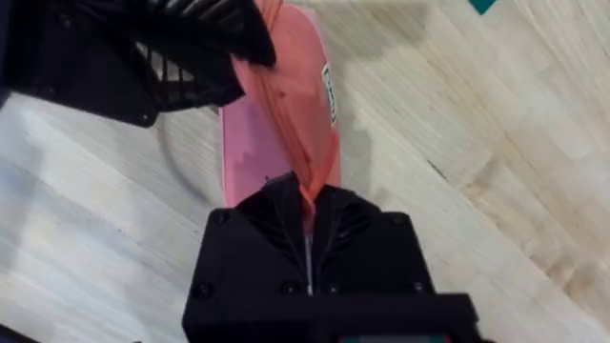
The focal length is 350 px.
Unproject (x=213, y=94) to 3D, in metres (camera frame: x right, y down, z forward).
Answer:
(-0.048, -0.036, 0.176)

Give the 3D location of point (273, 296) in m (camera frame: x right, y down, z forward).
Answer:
(-0.012, 0.043, 0.116)

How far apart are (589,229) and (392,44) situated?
0.951 ft

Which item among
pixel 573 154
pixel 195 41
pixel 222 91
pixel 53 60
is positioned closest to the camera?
pixel 53 60

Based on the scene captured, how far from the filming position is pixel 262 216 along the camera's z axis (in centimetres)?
16.9

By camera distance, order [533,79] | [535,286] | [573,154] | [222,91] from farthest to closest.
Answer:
[535,286] > [573,154] > [533,79] > [222,91]

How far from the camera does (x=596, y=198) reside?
0.350m

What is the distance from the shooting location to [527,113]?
31.2cm

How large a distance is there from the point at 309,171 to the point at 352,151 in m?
0.122

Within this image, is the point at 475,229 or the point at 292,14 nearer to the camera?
the point at 292,14

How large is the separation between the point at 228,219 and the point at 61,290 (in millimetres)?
264

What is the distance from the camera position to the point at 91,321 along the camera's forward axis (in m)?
0.335

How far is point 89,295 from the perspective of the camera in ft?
1.068

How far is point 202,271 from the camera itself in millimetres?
137

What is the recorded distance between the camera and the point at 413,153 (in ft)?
1.025

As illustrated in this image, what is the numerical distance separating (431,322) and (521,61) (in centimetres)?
27.7

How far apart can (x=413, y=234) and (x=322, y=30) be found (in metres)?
0.184

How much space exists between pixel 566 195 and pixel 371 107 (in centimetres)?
22.3

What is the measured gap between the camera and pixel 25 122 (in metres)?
0.270

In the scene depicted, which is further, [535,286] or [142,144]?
[535,286]

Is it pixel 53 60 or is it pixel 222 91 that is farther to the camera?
pixel 222 91

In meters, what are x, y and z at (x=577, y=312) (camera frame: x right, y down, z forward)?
(0.307, 0.168, 0.399)

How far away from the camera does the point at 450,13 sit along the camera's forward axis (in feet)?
0.907
